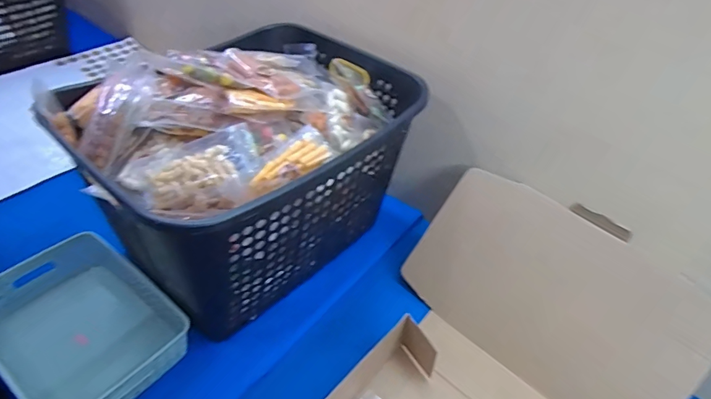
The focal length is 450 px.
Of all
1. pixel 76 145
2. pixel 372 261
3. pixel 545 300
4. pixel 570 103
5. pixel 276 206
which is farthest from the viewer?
pixel 372 261

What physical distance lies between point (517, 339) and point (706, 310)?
0.955 feet

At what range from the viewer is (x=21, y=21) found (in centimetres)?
126.9

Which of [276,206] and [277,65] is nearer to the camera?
[276,206]

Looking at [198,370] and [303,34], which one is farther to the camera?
[303,34]

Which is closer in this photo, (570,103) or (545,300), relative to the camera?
(570,103)

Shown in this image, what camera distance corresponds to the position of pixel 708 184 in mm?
674

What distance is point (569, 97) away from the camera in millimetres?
757

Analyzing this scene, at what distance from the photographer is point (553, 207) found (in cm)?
83.8

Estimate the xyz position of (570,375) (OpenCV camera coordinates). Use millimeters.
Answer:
(374, 309, 805)

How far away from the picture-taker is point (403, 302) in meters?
0.885

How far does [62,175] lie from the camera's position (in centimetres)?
102.8

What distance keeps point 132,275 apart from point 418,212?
615 millimetres

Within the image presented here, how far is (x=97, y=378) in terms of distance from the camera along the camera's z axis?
707 mm

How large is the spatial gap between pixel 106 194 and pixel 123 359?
0.298 meters

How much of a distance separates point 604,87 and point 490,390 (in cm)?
53.4

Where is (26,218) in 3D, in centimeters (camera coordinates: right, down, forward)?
(-75.1, 4.3, 99.5)

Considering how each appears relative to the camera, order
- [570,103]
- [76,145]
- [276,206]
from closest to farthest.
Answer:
[276,206] → [76,145] → [570,103]

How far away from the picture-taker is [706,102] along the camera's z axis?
63.4cm

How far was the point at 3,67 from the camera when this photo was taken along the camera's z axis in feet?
4.065

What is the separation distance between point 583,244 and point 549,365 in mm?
226

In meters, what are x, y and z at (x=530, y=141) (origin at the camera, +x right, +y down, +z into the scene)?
(0.310, -0.103, 0.819)

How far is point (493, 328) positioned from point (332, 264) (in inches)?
12.94
